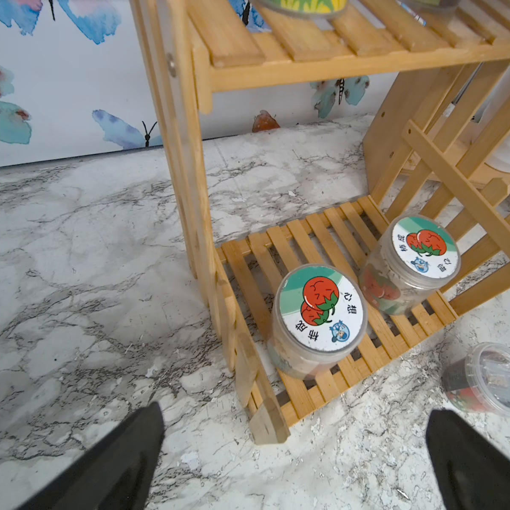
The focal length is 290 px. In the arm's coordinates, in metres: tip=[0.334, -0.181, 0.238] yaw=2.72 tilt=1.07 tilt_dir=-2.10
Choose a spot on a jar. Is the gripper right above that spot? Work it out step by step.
Jar: at (319, 305)
Going straight down, the gripper lands at: (251, 451)
Offset right in the picture ≈ 0.044 m
Offset up in the picture ≈ 0.097 m
Picture right, in the arm's axes = (cos(yaw), sin(yaw)) = (cos(2.72), sin(2.72)) = (-0.912, 0.409)
Picture up, in the arm's axes = (-sin(yaw), cos(yaw)) = (-0.409, -0.912)
Move = offset right × picture right + offset up × picture up = 0.044 × (-0.912, 0.409) + 0.097 × (-0.409, -0.912) = (-0.080, -0.070) m
Goal = tip + move = (0.334, -0.181) + (-0.080, -0.070) = (0.254, -0.251) m
Length of the move = √((-0.080)² + (-0.070)²) = 0.106 m
Lined up (within 0.02 m)? 0.106 ≥ 0.02, so no
